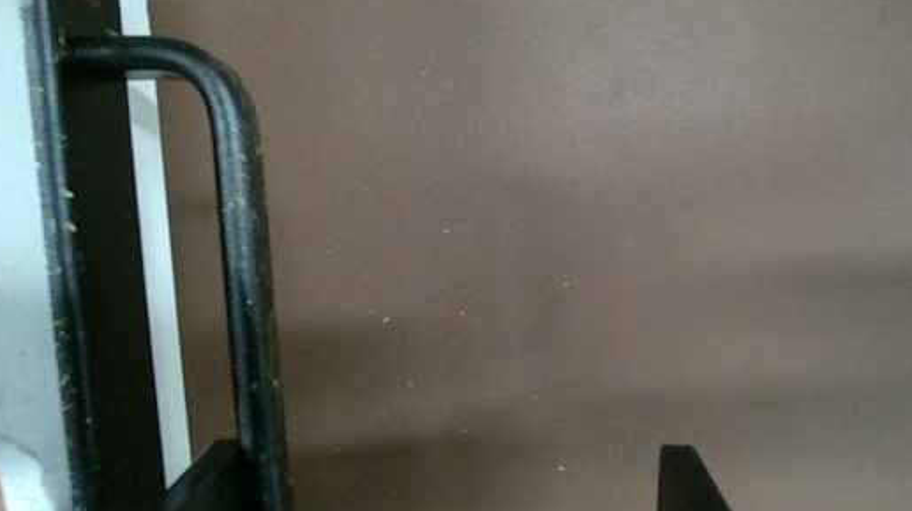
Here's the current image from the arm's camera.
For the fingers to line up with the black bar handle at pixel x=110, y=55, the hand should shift 7.7 cm left.
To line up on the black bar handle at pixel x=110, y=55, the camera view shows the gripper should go up.
